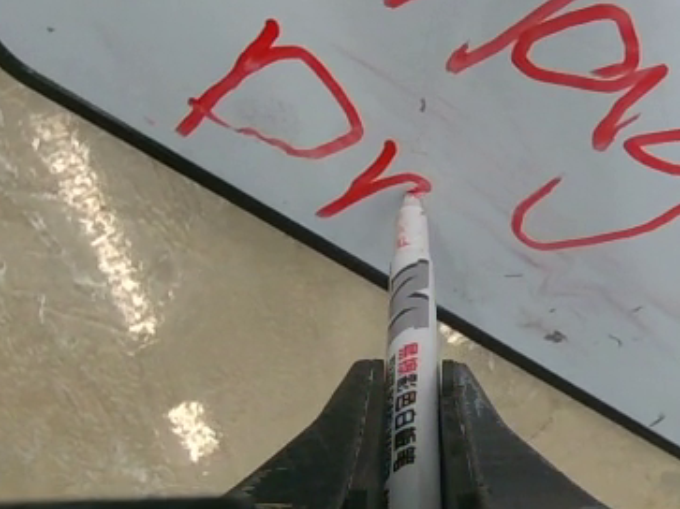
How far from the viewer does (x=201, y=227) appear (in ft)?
0.787

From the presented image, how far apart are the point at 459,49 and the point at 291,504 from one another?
11.5 centimetres

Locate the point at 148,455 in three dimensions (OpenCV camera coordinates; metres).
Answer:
(-0.063, 0.067, 0.248)

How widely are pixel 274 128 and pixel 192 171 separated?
29 mm

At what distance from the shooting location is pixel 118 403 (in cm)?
24.5

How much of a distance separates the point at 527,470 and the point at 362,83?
110 mm

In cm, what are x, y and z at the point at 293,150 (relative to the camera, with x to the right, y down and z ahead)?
(-1.1, -2.6, 19.1)

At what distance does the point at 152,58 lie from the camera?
0.176 m

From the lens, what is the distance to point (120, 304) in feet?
0.791

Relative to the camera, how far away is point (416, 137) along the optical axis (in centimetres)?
18.1

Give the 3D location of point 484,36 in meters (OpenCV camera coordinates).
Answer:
(0.031, -0.047, 0.159)

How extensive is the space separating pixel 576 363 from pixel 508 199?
0.074m

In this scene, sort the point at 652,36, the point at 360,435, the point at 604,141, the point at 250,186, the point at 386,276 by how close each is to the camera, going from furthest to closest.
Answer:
1. the point at 386,276
2. the point at 250,186
3. the point at 604,141
4. the point at 652,36
5. the point at 360,435

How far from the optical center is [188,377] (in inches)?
9.67

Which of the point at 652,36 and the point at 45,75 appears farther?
the point at 45,75

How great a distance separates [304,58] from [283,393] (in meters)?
0.121

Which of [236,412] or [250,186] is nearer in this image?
[250,186]

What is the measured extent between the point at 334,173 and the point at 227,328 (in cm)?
7.6

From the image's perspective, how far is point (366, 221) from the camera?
205mm

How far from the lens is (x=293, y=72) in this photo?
0.570ft

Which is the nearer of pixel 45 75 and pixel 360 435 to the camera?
pixel 360 435

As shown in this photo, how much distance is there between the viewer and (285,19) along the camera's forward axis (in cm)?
16.4

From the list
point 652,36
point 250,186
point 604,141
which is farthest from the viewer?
point 250,186
